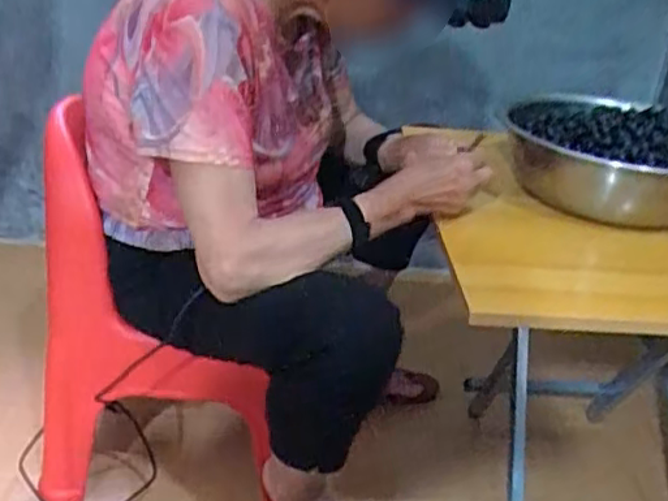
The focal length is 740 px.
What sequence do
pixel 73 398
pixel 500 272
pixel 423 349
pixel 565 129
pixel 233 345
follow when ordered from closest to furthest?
pixel 500 272 < pixel 233 345 < pixel 73 398 < pixel 565 129 < pixel 423 349

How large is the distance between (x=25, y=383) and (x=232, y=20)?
0.801 m

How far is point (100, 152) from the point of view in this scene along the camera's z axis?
880 millimetres

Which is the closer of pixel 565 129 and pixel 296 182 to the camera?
pixel 296 182

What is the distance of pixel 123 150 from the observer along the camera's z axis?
860mm

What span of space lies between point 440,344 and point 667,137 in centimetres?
78.4

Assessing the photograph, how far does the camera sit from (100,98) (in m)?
0.798

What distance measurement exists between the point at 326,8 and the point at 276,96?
0.252 metres

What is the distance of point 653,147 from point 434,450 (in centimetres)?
67.8

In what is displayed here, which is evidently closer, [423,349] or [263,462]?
[263,462]

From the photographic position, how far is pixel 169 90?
75.1 cm

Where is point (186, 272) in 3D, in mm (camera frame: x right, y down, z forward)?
(-180, 27, 904)

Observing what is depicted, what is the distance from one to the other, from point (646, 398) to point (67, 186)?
111.5 centimetres

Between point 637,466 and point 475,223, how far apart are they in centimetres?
76.4

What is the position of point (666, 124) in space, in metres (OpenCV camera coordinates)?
(0.453, -0.172, 1.008)

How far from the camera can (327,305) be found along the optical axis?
33.49 inches

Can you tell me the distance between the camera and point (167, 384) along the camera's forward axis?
1.014 meters

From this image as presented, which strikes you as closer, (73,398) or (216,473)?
(73,398)

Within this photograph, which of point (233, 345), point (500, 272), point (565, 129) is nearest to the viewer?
point (500, 272)

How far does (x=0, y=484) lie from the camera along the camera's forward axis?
3.628ft

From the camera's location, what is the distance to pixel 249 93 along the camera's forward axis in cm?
85.9

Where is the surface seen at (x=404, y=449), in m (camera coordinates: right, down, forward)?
(0.130, 0.367, 1.362)

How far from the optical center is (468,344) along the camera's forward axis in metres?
1.628
